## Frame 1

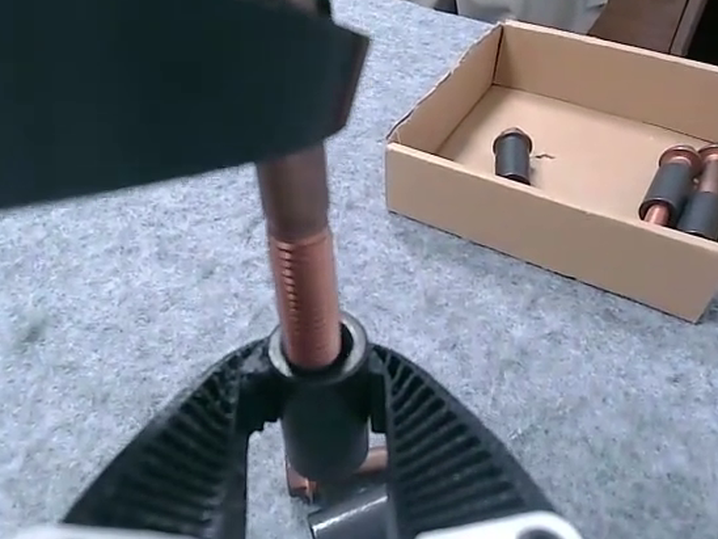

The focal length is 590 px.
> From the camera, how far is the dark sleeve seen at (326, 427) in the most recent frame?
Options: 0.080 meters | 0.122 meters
0.122 meters
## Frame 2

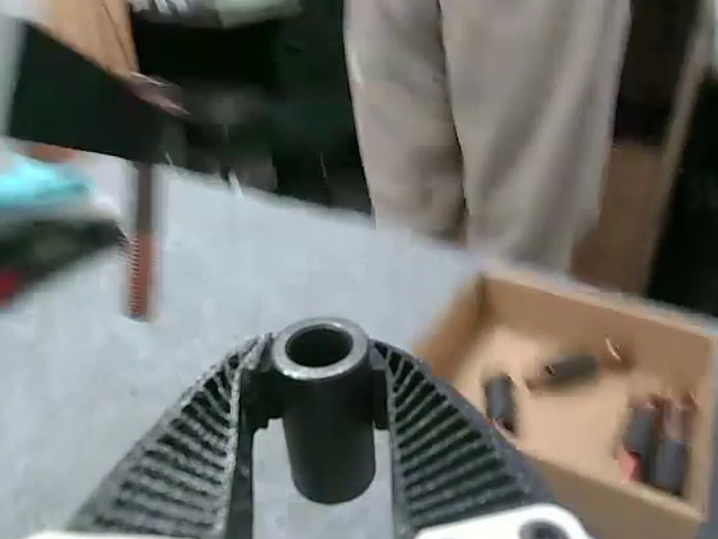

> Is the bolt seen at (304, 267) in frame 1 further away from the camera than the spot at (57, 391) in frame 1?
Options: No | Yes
No
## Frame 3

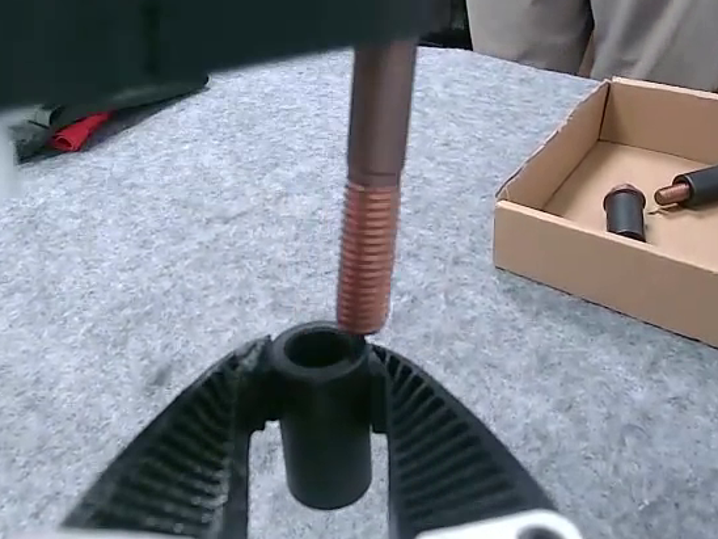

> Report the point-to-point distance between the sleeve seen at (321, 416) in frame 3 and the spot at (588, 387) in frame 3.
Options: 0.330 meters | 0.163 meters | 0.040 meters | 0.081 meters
0.163 meters
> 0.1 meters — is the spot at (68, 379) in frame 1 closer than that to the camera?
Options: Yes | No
No
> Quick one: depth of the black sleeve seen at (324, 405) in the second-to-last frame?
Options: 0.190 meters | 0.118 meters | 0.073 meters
0.118 meters
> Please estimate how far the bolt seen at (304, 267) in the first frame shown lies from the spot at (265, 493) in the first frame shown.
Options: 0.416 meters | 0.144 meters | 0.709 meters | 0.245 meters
0.144 meters
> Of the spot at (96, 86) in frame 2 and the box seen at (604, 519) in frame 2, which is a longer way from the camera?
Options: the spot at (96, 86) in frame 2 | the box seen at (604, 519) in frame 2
the box seen at (604, 519) in frame 2
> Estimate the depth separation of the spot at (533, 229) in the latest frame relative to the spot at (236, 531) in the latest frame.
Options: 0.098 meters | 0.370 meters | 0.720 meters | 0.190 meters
0.190 meters
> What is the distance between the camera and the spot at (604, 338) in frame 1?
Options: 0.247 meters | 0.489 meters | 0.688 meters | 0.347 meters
0.247 meters
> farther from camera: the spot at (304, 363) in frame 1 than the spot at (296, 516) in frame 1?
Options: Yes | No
No
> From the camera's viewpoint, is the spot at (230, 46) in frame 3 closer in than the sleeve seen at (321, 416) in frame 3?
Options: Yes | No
Yes
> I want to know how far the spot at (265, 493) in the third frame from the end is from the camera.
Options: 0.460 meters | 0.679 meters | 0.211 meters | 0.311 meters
0.211 meters
